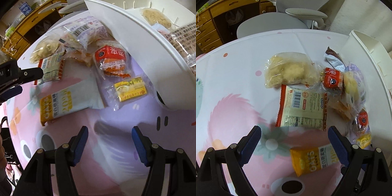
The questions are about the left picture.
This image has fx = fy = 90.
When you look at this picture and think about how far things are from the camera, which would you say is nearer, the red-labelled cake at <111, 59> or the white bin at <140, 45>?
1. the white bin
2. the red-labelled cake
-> 1
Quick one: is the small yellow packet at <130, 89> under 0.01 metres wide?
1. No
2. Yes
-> 1
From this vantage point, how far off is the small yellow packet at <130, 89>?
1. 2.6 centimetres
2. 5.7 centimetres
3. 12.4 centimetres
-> 3
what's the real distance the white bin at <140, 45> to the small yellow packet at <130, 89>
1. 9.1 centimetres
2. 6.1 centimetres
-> 2
